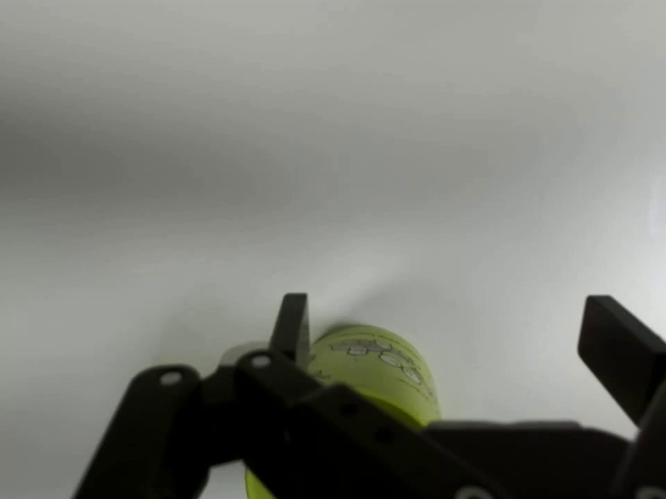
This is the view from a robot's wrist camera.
* **the spot at pixel (431, 362) z distance from camera:** 29.2 cm.
* **3D distance between the spot at pixel (315, 194) and the spot at pixel (431, 362):** 11.8 cm.
* **nearest pick (the spot at pixel (123, 436), the spot at pixel (315, 194)):** The spot at pixel (123, 436).
